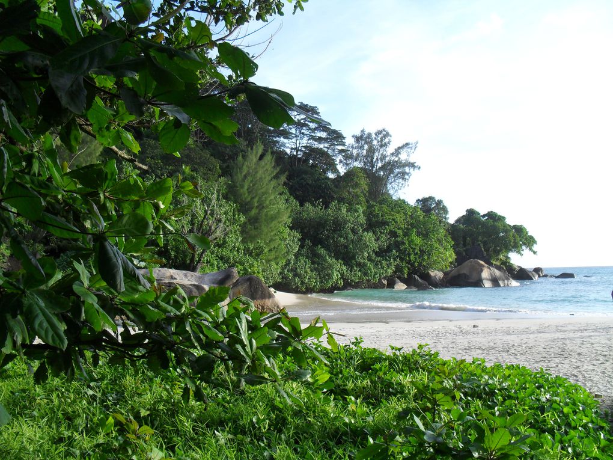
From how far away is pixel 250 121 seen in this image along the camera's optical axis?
102 feet

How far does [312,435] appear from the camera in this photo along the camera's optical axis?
223cm

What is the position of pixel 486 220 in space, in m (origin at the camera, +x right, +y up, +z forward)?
(16.89, 0.90, 41.53)

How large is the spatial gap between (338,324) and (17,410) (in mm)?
7419

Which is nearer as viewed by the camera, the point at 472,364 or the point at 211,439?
the point at 211,439

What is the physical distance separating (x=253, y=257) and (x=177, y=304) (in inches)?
671

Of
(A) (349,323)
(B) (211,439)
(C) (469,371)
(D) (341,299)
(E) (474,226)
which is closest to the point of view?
(B) (211,439)

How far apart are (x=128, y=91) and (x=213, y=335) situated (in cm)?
62

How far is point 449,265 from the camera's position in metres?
35.1

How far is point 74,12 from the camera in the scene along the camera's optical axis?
511 mm

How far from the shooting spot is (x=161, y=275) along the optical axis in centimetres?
947

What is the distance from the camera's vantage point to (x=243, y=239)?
19203 mm

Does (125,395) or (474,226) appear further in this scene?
(474,226)

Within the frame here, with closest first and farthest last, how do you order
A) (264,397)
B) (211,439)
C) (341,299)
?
(211,439), (264,397), (341,299)

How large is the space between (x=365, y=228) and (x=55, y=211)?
91.5 ft

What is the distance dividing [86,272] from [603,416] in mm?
3313

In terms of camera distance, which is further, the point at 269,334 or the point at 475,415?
the point at 475,415

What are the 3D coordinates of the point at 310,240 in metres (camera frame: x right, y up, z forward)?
(0.22, -0.58, 25.27)

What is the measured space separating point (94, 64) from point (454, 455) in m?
1.05

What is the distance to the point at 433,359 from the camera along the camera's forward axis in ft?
11.7

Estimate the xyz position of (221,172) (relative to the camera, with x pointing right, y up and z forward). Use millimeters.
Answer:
(-4671, 3169, 24312)

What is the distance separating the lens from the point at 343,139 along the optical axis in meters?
38.4

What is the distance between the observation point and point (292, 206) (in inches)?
960
